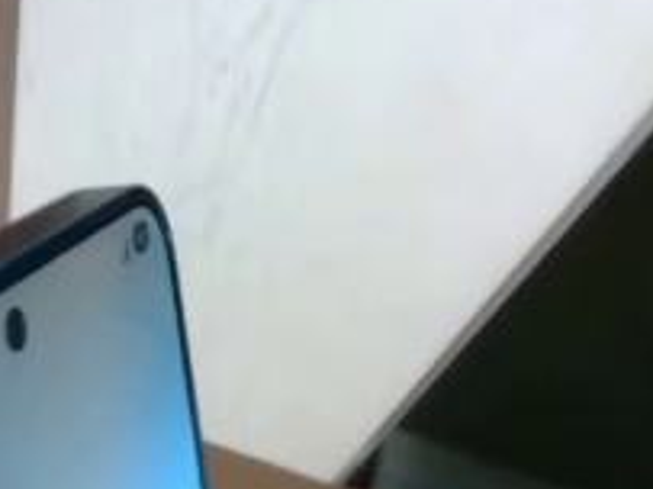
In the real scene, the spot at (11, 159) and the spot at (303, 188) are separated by 22 centimeters, point to point.
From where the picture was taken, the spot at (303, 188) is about 70 centimeters away.
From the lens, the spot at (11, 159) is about 75 centimeters away.
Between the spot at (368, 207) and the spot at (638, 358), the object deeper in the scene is the spot at (638, 358).
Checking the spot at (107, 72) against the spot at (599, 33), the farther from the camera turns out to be the spot at (107, 72).
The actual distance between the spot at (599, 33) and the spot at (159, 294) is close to 48 centimeters.
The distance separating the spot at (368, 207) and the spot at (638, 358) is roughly 164 centimeters.
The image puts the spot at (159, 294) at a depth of 11 centimeters.
